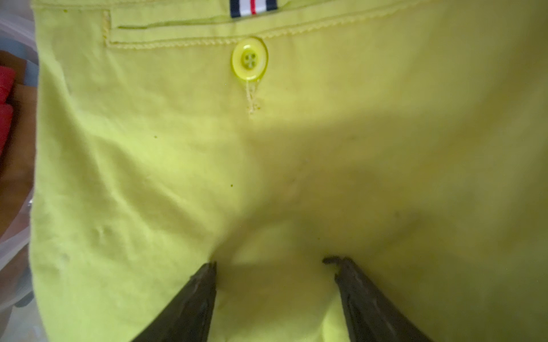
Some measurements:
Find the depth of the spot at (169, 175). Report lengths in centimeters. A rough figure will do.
9 cm
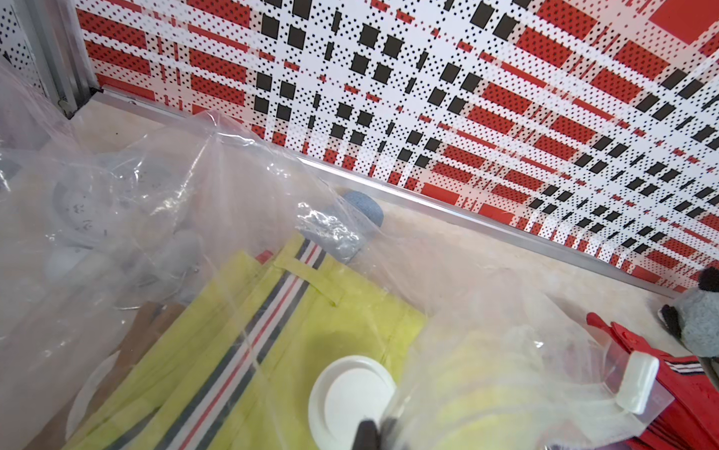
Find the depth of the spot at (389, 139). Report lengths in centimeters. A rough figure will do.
51 cm
